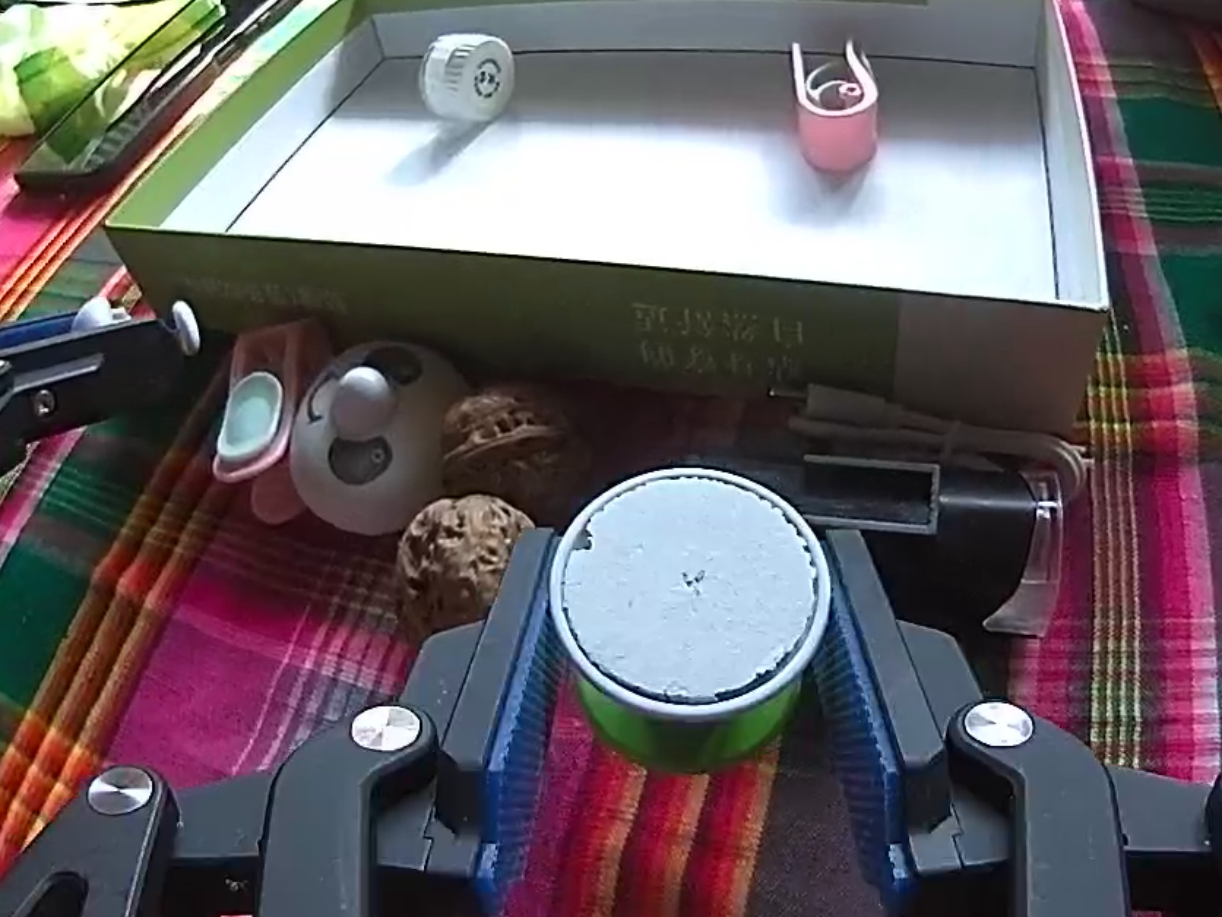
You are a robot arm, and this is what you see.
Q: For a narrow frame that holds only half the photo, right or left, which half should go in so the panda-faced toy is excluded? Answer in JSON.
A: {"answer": "right"}
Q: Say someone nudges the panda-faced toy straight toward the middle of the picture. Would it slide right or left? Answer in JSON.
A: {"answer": "right"}
